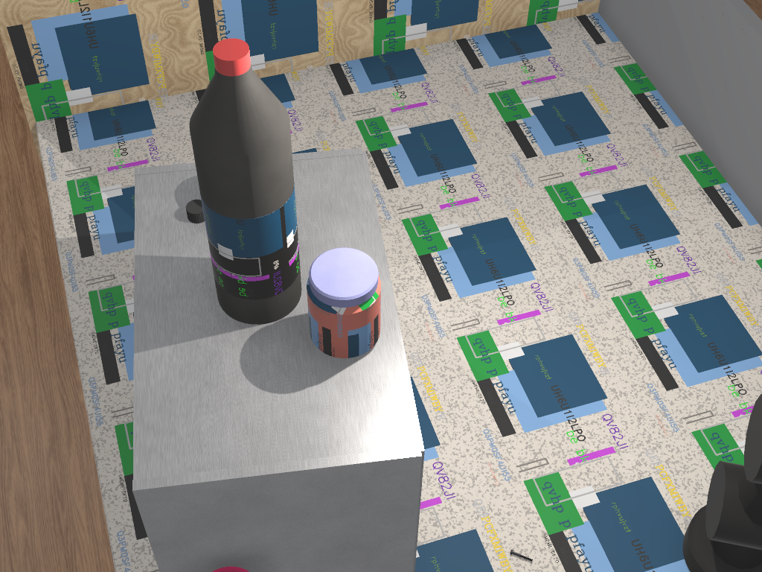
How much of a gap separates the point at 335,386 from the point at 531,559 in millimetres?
340

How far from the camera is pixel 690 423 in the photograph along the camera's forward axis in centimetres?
132.6

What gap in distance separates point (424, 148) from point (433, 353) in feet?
1.285

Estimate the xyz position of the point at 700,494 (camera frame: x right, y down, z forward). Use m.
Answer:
(0.378, 0.246, 1.262)

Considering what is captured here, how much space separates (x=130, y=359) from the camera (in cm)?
137.9

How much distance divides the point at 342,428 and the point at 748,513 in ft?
1.401

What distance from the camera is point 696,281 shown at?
1.476 metres

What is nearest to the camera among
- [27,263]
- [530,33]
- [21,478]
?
[530,33]

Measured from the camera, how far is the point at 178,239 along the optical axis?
1.163 m

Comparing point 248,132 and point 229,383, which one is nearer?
point 248,132

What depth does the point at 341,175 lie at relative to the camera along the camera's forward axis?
4.036ft

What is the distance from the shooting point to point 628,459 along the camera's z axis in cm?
129.1

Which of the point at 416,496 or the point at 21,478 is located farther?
the point at 21,478

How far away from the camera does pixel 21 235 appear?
108.71 inches

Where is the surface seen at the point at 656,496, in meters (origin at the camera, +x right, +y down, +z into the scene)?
(0.326, 0.248, 1.259)

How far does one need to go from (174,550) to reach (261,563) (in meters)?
0.098

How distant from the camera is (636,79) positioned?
175.7cm

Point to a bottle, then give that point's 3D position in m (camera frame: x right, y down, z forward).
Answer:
[247,190], at (-0.118, -0.084, 0.942)

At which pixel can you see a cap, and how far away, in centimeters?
[195,211], 116.8 centimeters
